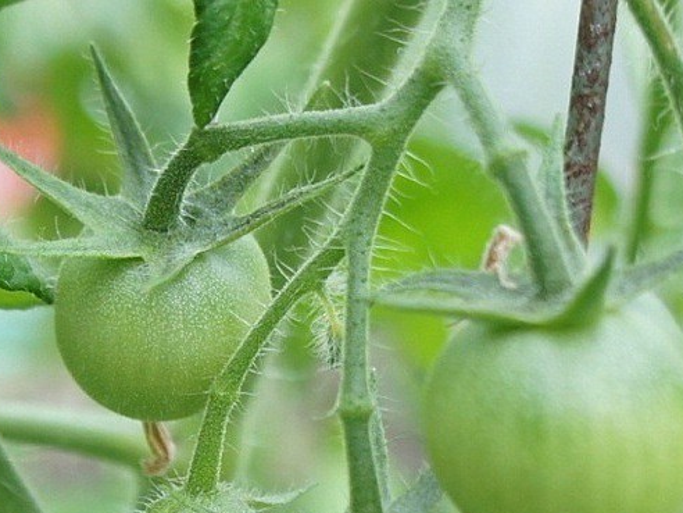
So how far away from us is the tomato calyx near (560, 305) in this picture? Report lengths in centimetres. Depth: 20.8cm.
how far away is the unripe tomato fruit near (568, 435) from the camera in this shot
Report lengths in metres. The depth is 0.203m.
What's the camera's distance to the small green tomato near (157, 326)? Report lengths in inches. I'd estimate 9.4in.
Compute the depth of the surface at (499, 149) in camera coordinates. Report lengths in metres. It's about 0.210m away.
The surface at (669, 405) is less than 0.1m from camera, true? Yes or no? No.
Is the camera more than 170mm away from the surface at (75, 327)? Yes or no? Yes.
